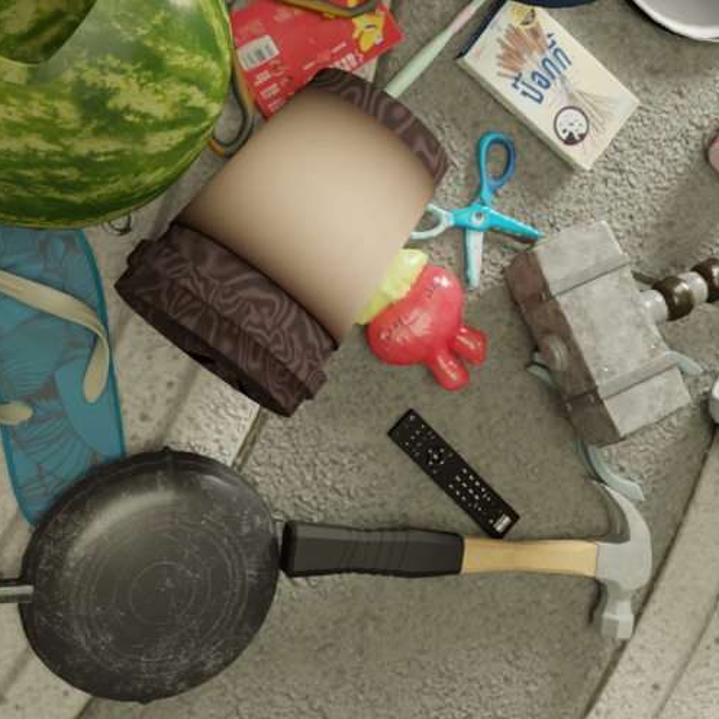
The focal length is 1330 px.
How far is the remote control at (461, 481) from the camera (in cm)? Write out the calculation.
Opposite edges: (397, 419), (509, 531)
Real size across the line of sight ≈ 13.4 cm
Size in pixels = √((509 - 397)² + (531 - 419)²) = 158 px
Depth = focal length × real size / size in pixels = 1330 × 13.4 / 158 = 112.8 cm
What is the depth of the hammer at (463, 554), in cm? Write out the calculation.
Opposite edges: (287, 521), (641, 589)
Real size across the line of sight ≈ 30.0 cm
Size in pixels = √((641 - 287)² + (589 - 521)²) = 360 px
Depth = focal length × real size / size in pixels = 1330 × 30.0 / 360 = 110.8 cm
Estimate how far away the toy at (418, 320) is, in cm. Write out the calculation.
Opposite edges: (374, 294), (484, 360)
Real size across the line of sight ≈ 10.6 cm
Size in pixels = √((484 - 374)² + (360 - 294)²) = 128 px
Depth = focal length × real size / size in pixels = 1330 × 10.6 / 128 = 110.1 cm
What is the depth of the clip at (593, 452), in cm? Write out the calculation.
Opposite edges: (525, 370), (703, 370)
Real size across the line of sight ≈ 15.7 cm
Size in pixels = 703 - 525 = 178 px
Depth = focal length × real size / size in pixels = 1330 × 15.7 / 178 = 117.3 cm
